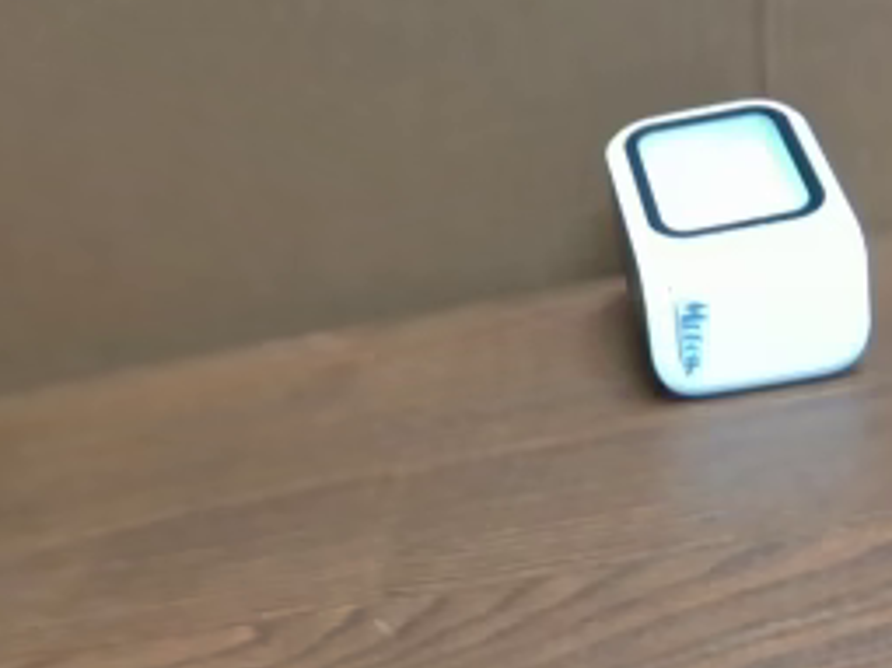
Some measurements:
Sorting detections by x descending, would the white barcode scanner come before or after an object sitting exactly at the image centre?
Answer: Before.
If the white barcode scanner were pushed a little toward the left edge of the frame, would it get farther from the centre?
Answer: No.
